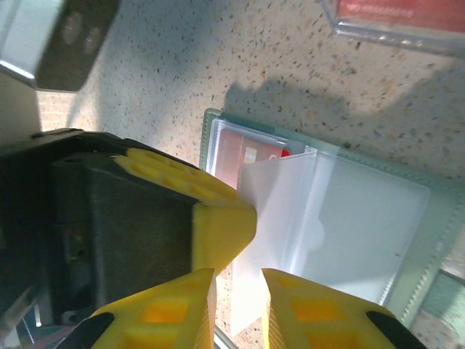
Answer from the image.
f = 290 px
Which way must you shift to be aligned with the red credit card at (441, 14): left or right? right
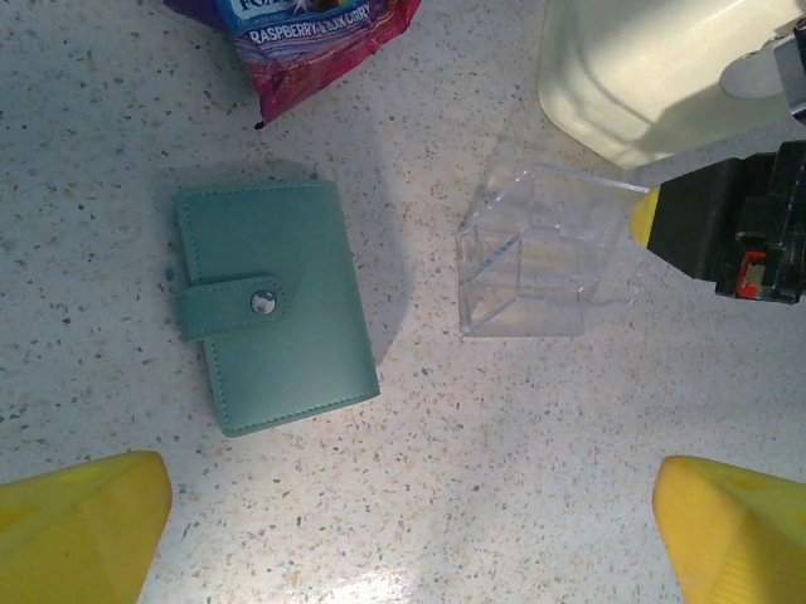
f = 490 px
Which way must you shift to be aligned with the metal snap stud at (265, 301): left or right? left
